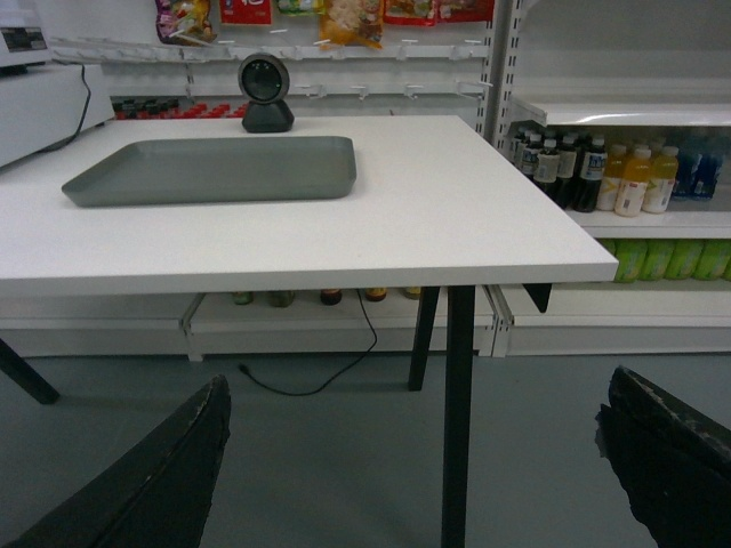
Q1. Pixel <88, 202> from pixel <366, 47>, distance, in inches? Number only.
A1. 41.1

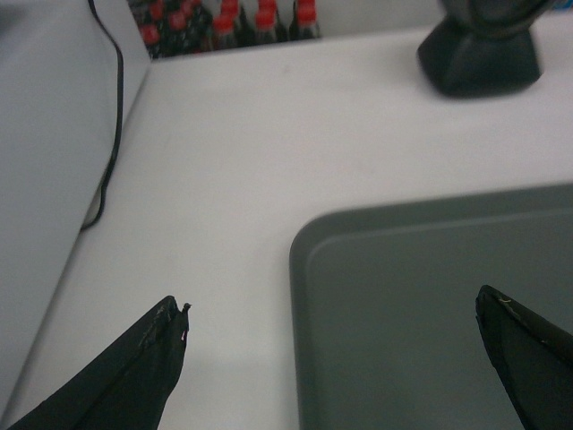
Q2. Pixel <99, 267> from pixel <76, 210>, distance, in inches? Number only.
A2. 1.8

